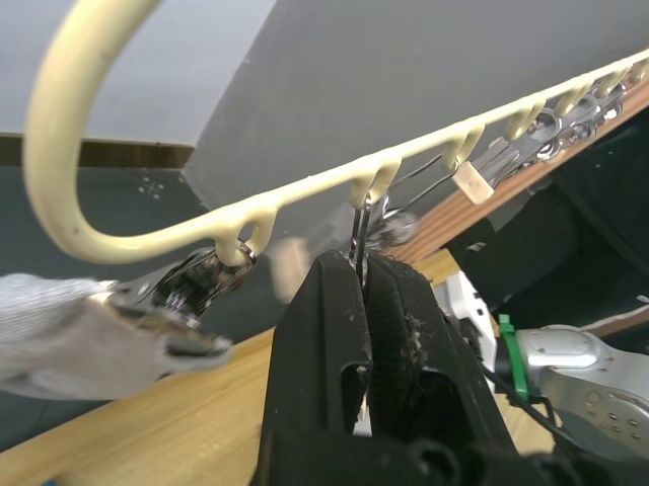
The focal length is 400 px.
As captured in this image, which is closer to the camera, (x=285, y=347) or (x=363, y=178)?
(x=285, y=347)

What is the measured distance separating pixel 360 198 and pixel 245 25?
0.856 metres

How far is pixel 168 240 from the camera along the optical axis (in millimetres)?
83

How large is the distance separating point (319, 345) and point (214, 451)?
9.30 inches

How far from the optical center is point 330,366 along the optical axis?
0.204 ft

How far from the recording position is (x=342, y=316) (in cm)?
7.0

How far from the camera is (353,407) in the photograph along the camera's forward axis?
65mm

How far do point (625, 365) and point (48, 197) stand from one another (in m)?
0.387

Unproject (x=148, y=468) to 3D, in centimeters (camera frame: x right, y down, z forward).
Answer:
(-10.2, 13.1, 22.9)

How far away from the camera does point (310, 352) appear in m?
0.065

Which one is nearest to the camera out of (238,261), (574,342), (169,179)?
(238,261)

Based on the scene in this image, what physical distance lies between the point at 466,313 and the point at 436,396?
291 mm

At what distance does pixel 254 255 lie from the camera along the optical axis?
0.094 meters

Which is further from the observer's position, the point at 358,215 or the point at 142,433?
the point at 142,433

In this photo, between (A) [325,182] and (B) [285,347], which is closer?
(B) [285,347]

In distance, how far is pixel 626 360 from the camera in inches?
12.32

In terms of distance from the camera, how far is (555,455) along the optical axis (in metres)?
0.054

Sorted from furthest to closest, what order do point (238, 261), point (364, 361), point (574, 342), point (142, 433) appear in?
1. point (574, 342)
2. point (142, 433)
3. point (238, 261)
4. point (364, 361)

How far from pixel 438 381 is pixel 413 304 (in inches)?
0.63

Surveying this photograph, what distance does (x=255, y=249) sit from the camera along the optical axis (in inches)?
3.69

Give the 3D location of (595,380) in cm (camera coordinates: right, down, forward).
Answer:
(21.6, 10.9, 31.6)

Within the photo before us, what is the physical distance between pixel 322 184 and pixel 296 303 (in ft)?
0.105

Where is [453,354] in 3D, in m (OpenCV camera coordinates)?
(0.021, 0.018, 0.066)
